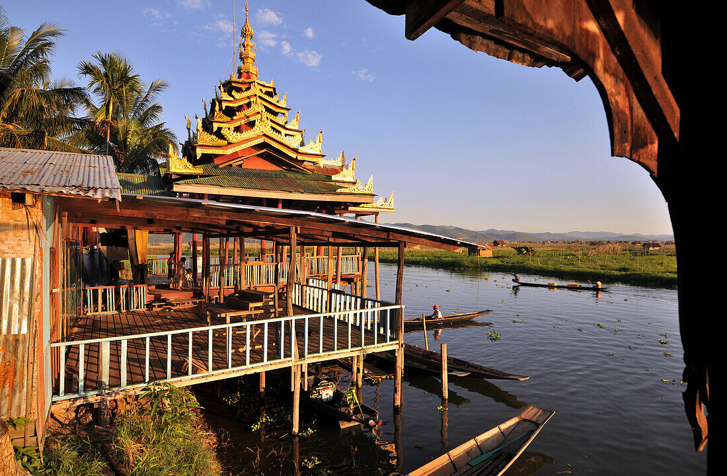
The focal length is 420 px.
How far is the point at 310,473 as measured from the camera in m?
8.37

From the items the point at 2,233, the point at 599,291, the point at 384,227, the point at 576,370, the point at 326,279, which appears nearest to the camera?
the point at 2,233

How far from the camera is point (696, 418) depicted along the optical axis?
1331 millimetres

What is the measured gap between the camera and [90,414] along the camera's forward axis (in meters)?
7.16

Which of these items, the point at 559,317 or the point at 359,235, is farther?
the point at 559,317

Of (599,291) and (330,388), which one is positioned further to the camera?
(599,291)

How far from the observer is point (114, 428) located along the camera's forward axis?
6.53m

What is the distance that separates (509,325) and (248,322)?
19.5 meters

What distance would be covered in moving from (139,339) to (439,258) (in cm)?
6052

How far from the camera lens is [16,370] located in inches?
203

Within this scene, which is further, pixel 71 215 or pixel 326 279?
pixel 326 279

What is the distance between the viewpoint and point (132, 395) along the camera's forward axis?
23.8ft

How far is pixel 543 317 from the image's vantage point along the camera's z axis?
26.7 m

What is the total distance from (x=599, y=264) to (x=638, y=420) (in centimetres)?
4425

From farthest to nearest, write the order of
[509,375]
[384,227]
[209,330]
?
[509,375] → [384,227] → [209,330]

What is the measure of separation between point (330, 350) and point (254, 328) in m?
2.09

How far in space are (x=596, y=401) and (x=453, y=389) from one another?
4.40 meters

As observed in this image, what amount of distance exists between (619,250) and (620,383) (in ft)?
186

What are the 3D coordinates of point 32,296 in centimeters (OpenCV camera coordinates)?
(-413, 73, 528)

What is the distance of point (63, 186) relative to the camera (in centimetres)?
491

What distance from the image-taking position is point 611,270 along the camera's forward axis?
4609cm

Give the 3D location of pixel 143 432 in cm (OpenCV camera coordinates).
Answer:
(-324, 285, 622)

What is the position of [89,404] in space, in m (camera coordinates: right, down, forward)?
(-4.68, 2.85, 7.22)
